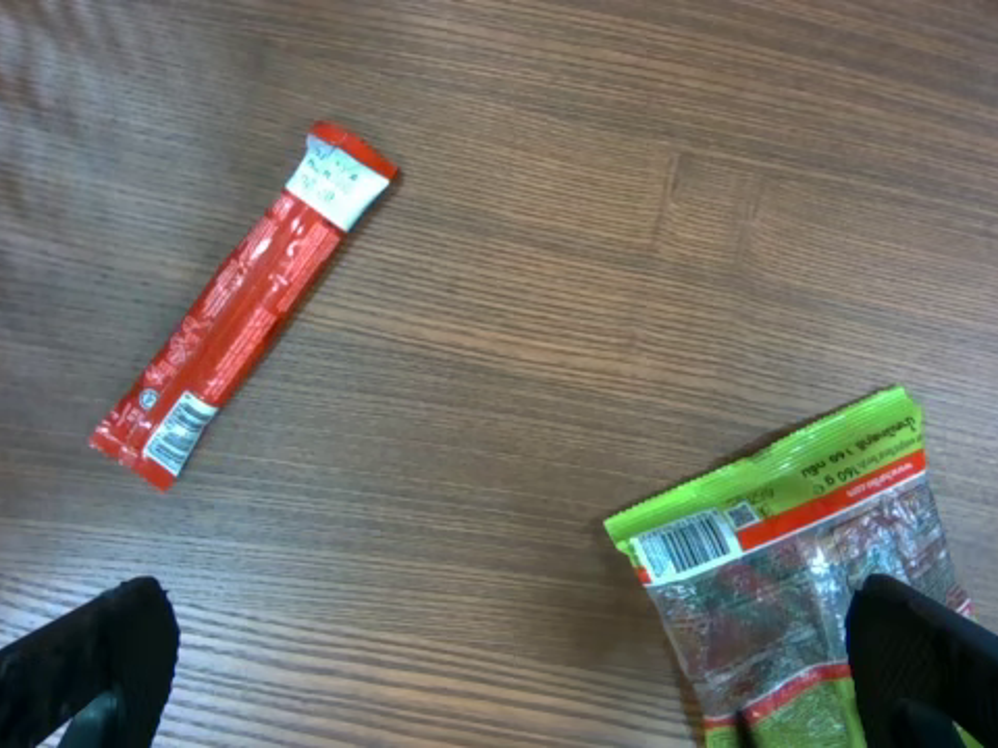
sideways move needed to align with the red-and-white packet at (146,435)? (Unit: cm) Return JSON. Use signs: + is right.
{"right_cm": -13.9}
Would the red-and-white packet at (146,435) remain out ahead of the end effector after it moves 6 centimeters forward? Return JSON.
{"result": true}
